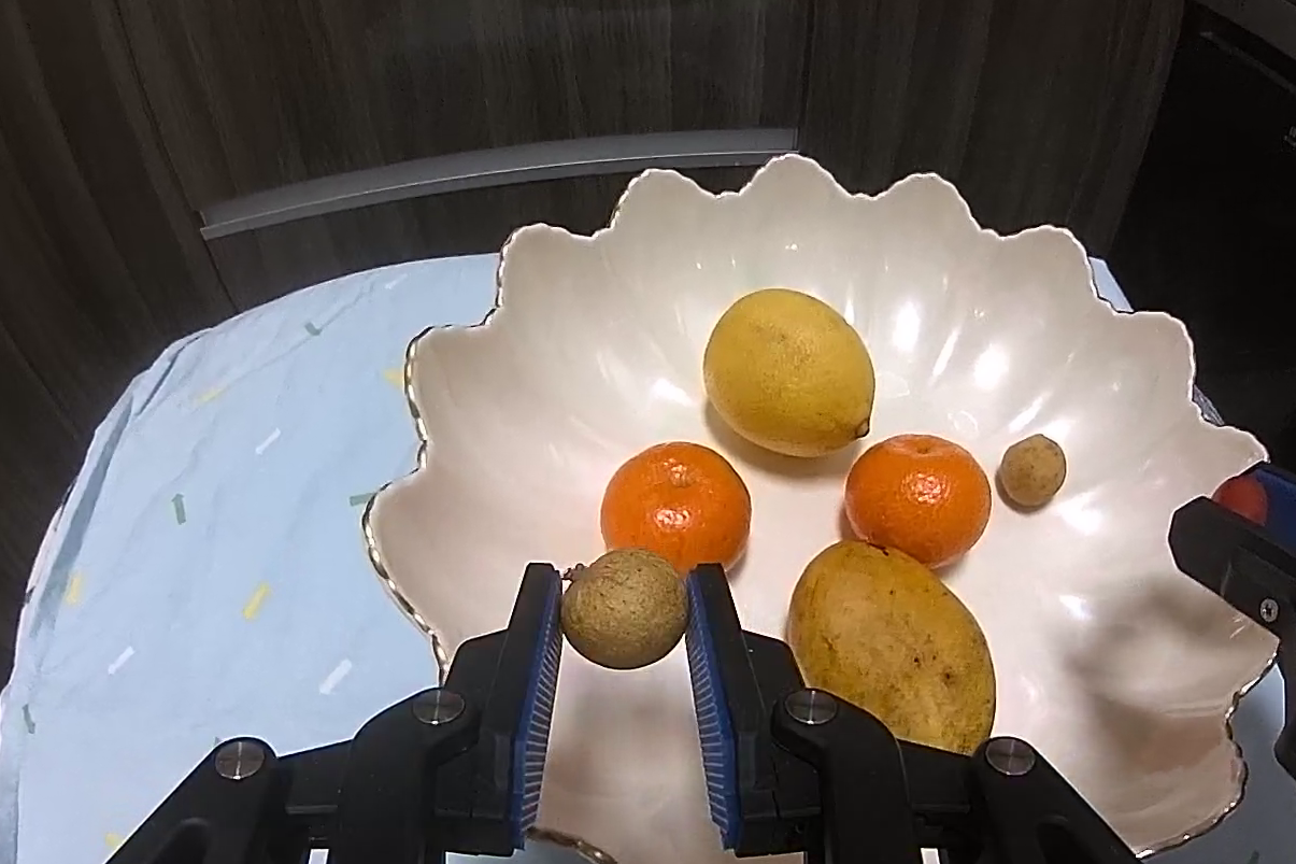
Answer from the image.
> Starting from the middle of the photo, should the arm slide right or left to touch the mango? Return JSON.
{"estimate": "right"}
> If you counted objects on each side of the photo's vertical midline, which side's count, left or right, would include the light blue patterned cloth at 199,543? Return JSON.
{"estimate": "left"}
